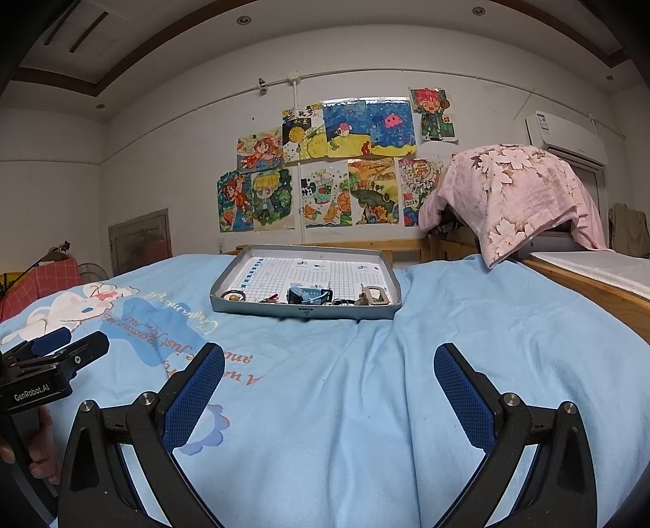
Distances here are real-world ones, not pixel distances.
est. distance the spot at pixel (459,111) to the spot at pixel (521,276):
1253mm
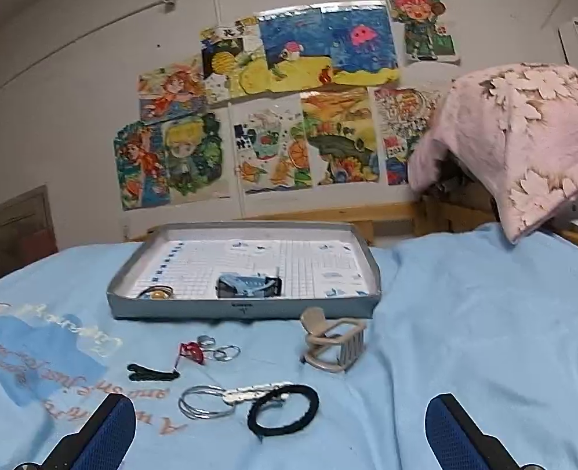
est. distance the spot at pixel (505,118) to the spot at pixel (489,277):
346mm
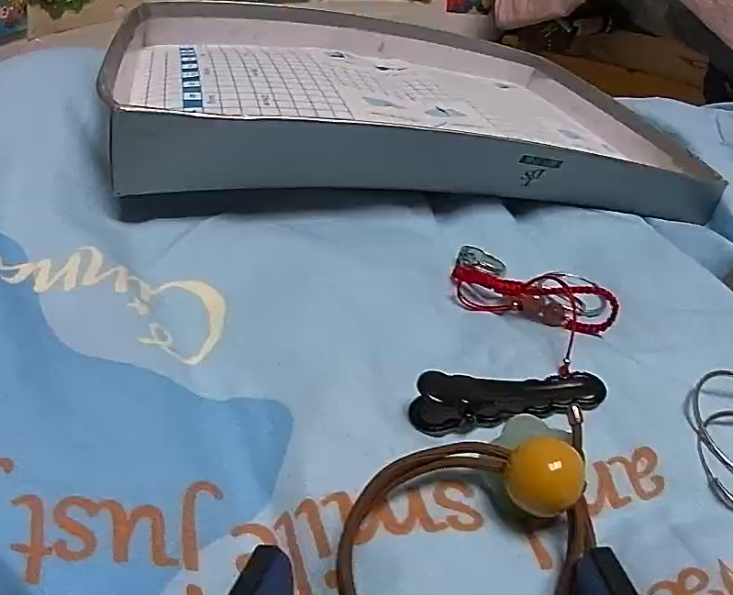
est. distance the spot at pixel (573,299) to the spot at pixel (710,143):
318mm
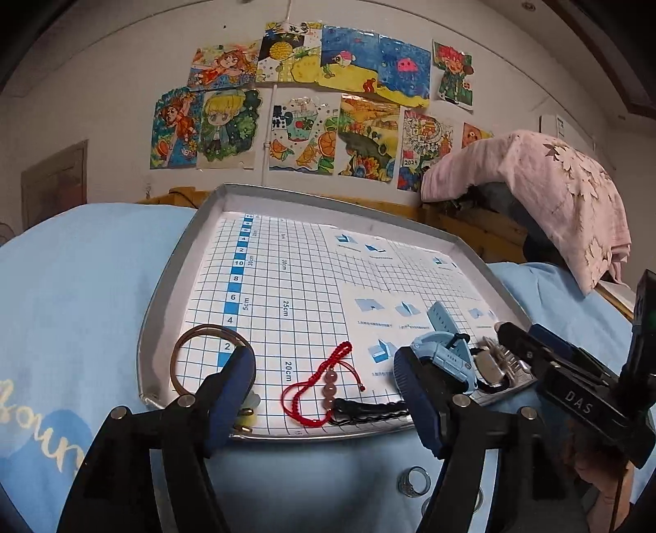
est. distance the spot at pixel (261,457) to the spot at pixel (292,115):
1048mm
